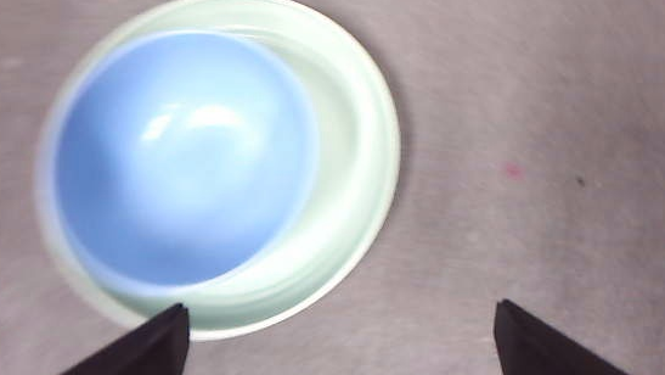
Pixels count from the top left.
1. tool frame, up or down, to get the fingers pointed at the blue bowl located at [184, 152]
It's down in the gripper's frame.
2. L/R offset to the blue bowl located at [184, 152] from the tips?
9.7 cm left, roughly.
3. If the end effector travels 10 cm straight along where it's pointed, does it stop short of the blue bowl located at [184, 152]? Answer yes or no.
yes
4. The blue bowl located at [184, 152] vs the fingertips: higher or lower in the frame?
In the frame, the blue bowl located at [184, 152] appears higher than the fingertips.
